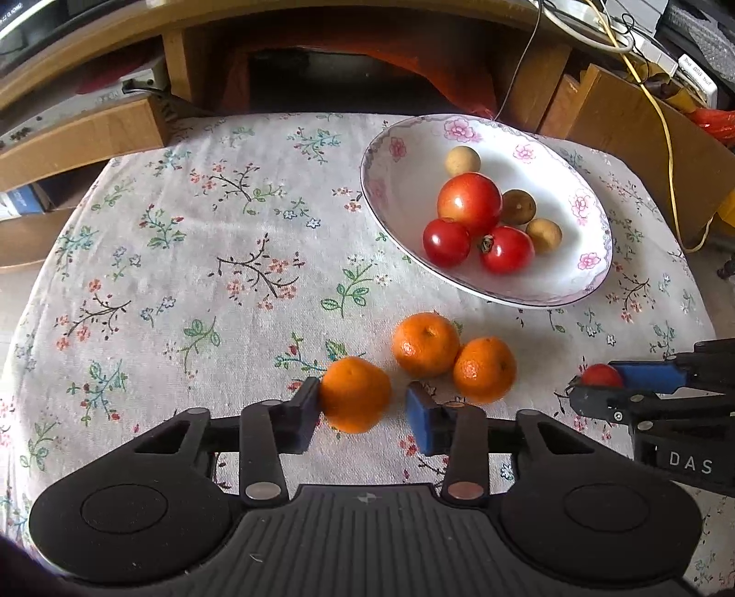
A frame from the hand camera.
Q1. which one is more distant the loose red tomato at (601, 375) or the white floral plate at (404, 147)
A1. white floral plate

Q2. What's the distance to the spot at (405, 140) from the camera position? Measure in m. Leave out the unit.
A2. 0.234

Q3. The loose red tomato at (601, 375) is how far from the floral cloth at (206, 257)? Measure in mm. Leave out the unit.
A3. 245

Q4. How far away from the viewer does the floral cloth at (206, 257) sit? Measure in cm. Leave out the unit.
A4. 19.8

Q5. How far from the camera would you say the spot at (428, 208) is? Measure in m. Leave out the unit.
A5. 0.222

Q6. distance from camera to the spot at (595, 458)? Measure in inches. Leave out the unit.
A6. 2.5

